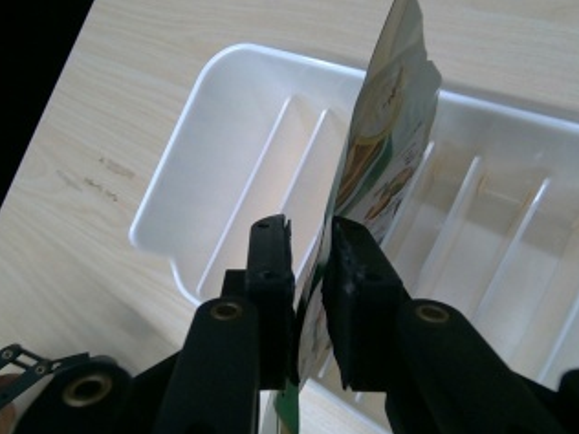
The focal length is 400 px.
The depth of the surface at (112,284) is 13 inches.
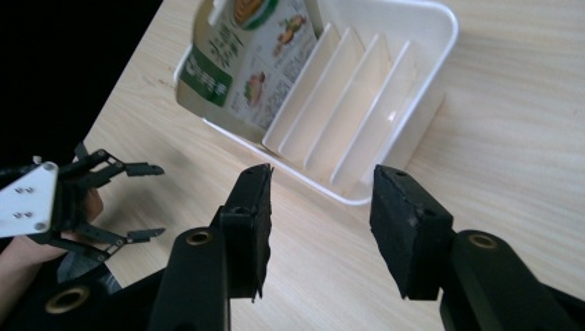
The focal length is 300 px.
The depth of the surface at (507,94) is 10 inches.
